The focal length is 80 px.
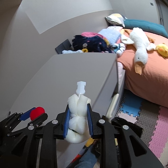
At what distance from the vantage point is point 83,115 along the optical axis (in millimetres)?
105

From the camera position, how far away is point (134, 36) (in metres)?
0.668

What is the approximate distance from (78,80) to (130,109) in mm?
833

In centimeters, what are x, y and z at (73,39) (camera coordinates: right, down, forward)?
(-8.5, -39.8, 62.2)

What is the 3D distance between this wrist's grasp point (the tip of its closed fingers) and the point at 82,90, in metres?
0.037

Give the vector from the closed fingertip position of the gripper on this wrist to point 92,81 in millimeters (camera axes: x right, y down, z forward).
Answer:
(37, -50, 140)

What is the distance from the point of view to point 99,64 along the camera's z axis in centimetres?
30.9

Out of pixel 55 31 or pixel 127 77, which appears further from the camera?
pixel 127 77

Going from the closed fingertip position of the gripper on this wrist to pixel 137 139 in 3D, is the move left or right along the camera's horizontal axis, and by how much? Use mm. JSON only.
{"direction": "right", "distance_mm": 58}

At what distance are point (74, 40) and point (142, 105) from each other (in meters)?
1.030

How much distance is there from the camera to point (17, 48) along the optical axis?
0.342 meters

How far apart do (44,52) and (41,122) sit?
0.551m

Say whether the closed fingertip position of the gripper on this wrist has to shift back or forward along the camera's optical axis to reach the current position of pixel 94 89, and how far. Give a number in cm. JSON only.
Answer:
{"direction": "forward", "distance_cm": 11.6}

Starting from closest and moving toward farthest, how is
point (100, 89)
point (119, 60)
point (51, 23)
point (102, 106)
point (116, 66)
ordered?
point (100, 89) < point (102, 106) < point (116, 66) < point (51, 23) < point (119, 60)

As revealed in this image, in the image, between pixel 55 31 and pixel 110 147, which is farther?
pixel 55 31

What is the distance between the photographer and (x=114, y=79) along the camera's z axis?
1.200 ft

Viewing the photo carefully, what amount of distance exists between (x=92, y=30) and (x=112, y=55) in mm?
865

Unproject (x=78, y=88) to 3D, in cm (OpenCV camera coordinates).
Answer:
(-1.0, 0.9, 15.1)

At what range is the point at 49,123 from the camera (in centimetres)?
6.9

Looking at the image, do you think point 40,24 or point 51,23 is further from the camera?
point 51,23

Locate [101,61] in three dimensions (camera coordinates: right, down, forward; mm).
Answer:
(73, -97, 320)

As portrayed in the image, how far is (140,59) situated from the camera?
20.19 inches

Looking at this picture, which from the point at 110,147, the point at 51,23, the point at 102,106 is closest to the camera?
the point at 110,147

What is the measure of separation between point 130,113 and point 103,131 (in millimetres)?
937

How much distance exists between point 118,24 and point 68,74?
1.660 m

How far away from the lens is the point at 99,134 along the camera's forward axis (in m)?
0.062

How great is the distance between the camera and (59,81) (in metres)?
0.331
